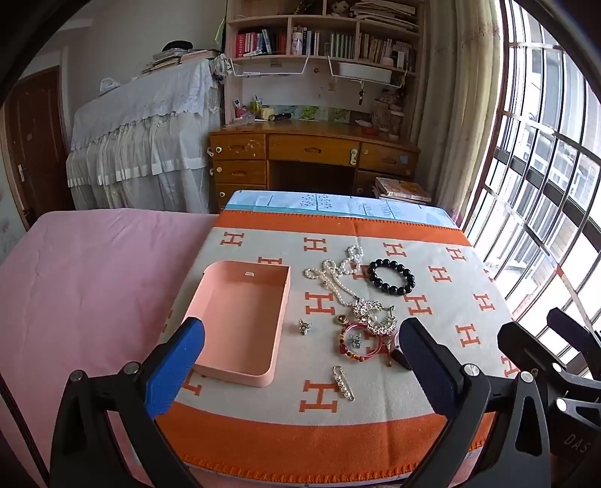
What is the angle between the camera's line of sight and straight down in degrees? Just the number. 52
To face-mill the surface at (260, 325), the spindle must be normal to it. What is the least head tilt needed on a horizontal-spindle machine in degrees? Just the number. 89
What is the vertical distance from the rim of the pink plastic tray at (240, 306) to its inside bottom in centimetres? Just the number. 4
